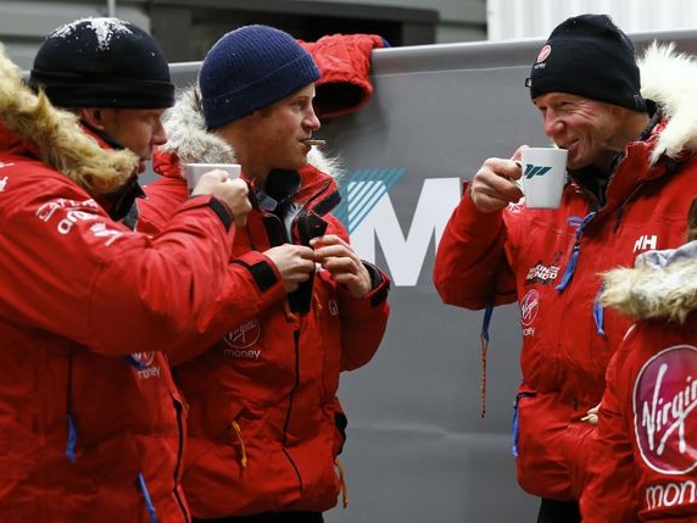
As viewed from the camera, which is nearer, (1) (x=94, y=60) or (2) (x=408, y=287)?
(1) (x=94, y=60)

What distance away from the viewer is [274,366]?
7496 mm

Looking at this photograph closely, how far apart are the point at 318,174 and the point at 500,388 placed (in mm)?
1430

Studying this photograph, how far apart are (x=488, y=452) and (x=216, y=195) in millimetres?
3139

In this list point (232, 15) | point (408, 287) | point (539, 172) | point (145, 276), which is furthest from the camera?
point (232, 15)

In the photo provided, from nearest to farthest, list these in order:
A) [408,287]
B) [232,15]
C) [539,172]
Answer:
[539,172] → [408,287] → [232,15]

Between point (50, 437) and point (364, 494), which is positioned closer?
point (50, 437)

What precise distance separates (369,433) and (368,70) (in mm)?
1214

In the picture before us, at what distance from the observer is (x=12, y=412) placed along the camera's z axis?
19.4 ft

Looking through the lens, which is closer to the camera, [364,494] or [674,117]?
[674,117]

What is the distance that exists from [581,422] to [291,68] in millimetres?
1238

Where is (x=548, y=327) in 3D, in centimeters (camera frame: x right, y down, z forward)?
(54, 18, 770)

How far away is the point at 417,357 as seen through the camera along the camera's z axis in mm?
9485

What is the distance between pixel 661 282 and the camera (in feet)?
19.3

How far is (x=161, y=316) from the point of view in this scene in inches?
225

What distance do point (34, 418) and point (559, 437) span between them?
2.11 meters

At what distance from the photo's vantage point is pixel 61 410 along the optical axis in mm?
5968

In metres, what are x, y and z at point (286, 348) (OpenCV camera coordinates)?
(-0.16, 0.23, 7.53)

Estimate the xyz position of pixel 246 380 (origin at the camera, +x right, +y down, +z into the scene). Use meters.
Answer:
(-0.27, 0.31, 7.51)

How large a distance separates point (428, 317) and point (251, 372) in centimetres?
202

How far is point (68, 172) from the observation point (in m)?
6.02

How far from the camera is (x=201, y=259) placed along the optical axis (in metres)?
5.88

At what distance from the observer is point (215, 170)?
21.4ft
